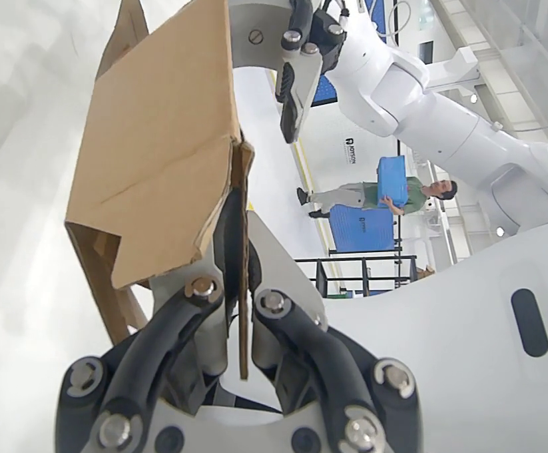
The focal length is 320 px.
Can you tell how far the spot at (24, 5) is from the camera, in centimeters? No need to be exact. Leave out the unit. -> 23
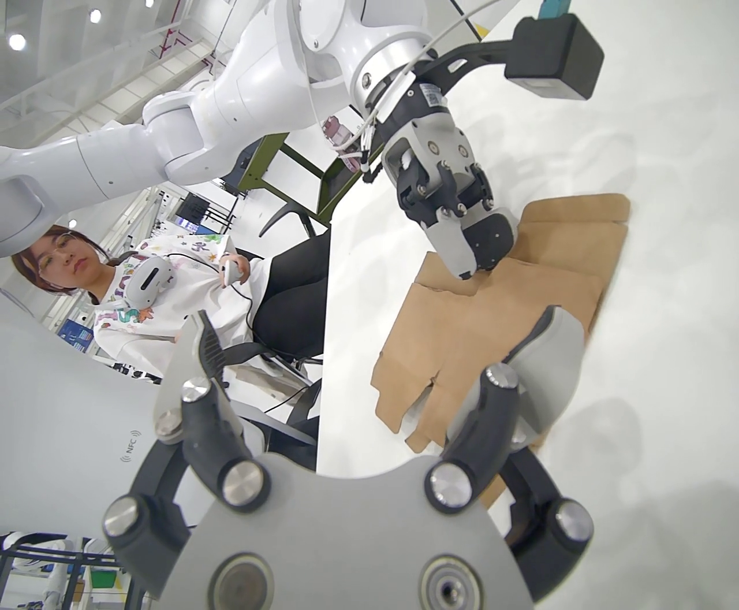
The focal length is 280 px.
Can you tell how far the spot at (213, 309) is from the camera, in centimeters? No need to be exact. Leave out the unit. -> 79
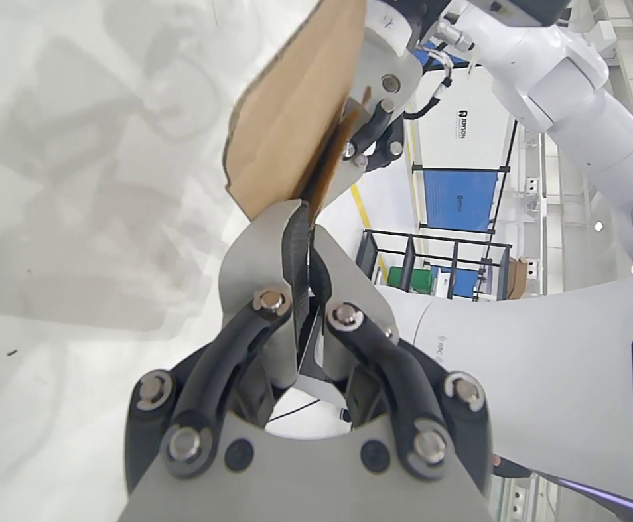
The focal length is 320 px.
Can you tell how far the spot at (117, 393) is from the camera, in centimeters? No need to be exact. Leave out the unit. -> 22
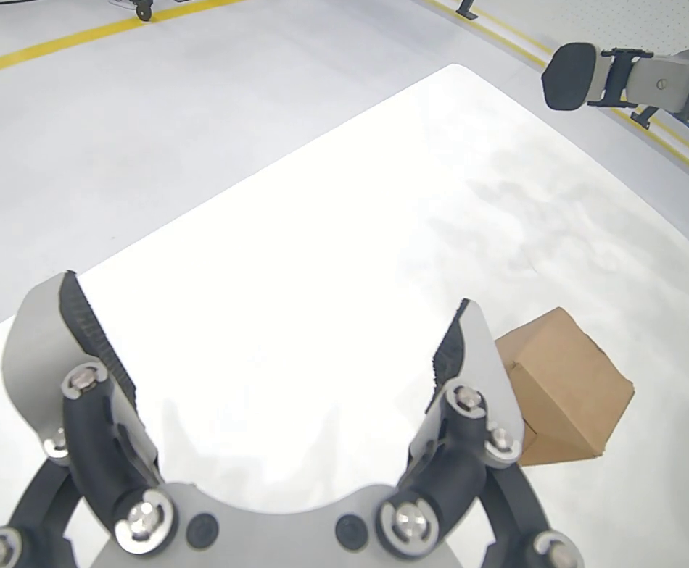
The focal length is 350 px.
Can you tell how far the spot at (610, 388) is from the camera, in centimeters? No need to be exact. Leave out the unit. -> 28
